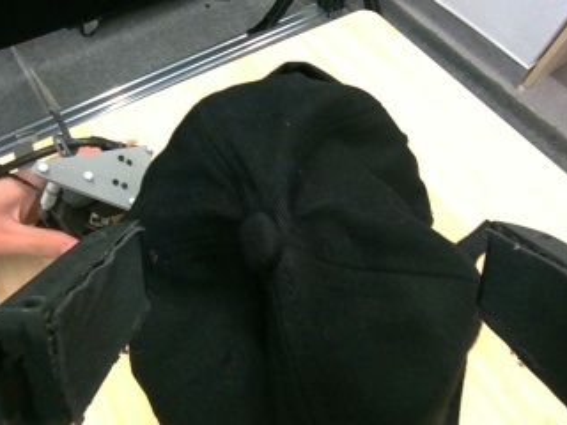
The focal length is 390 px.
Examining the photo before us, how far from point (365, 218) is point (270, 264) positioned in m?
0.037

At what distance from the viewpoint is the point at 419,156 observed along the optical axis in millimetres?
464

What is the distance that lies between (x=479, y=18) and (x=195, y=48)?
1045mm

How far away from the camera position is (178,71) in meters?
1.366

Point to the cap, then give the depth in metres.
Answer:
[295,239], 0.118 metres

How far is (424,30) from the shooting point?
155.7cm

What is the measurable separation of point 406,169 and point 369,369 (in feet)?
0.306

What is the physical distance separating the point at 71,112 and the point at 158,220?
1330 millimetres

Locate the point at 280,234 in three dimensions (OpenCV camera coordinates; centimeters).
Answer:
(-0.1, 0.7, 11.4)

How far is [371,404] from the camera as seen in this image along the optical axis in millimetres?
113

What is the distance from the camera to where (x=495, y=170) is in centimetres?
46.0

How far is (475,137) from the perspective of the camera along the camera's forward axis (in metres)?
0.483

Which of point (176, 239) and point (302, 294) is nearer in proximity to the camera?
point (302, 294)

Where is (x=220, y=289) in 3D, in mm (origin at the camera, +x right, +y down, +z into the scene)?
(-24, 30, 150)

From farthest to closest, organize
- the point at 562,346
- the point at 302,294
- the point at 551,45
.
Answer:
the point at 551,45 > the point at 302,294 > the point at 562,346

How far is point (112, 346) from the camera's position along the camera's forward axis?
0.077 meters

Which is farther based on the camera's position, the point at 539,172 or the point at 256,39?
the point at 256,39

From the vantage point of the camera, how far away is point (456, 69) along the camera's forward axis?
1.488 metres
